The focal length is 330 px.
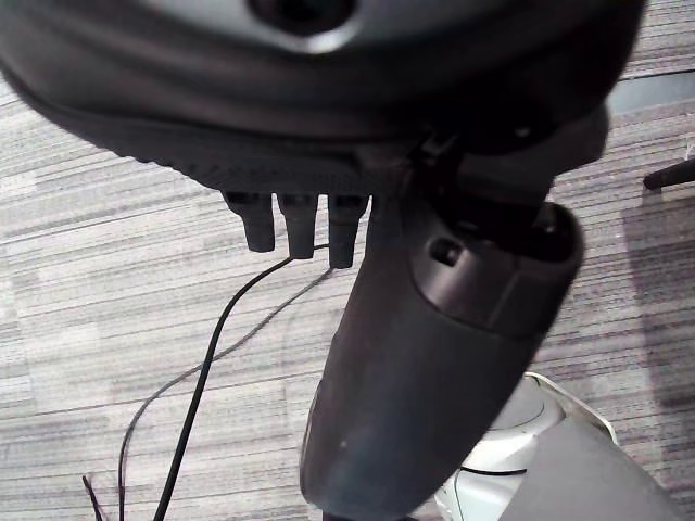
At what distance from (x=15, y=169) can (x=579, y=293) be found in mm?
926

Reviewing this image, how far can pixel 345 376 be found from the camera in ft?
0.281

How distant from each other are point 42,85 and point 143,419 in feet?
2.222

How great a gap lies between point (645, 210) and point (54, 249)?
0.923 m

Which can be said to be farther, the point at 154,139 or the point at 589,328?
the point at 589,328

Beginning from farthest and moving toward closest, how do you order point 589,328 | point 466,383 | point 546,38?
point 589,328, point 466,383, point 546,38

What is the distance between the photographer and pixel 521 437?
0.263 meters

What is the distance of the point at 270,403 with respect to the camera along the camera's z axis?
0.552 metres

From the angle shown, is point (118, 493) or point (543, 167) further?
point (118, 493)

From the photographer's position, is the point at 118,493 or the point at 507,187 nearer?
the point at 507,187

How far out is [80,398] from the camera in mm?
591

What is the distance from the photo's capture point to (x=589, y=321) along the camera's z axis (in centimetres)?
46.8

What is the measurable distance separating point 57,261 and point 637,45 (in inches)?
37.87

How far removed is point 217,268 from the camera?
0.540m

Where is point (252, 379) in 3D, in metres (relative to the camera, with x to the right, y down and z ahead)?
(-0.159, 0.182, 0.552)

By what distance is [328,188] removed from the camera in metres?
0.075

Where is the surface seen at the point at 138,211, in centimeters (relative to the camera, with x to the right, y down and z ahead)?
(-34.3, -9.8, 54.4)

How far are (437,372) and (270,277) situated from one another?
483 mm

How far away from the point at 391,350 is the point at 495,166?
0.138ft

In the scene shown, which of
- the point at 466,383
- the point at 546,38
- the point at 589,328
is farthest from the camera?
the point at 589,328

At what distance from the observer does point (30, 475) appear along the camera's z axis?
623 mm

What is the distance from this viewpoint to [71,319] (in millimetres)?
578

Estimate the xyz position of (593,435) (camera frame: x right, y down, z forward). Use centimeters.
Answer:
(18.2, 12.2, 24.3)
